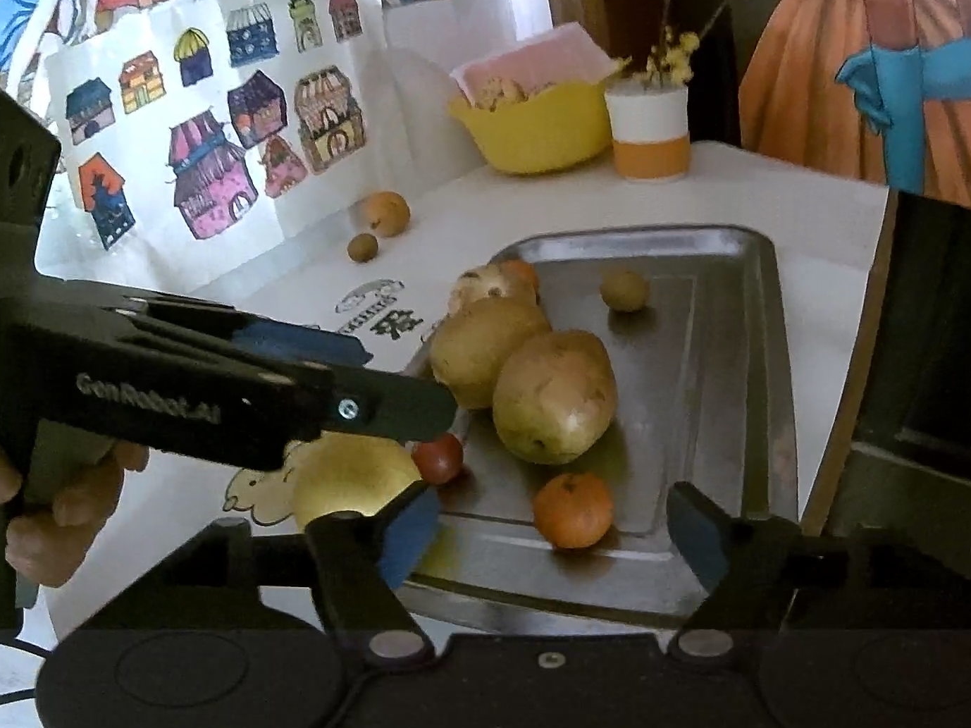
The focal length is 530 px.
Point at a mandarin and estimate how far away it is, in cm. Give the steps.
Position in the image: (573, 509)
Opposite edges: (533, 511), (614, 511)
Span in the image = 614 - 533 = 81 px
True span ≈ 3.0 cm
Depth = focal length * true span / span in the image = 530 * 3.0 / 81 = 19.6 cm
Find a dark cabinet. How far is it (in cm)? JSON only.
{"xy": [969, 373], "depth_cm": 70.9}
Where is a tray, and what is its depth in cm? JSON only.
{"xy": [779, 373], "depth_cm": 22.4}
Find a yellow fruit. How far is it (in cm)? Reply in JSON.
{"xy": [351, 486], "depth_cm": 18.2}
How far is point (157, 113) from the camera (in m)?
0.31
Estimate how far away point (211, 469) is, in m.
0.27
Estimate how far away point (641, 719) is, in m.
0.04
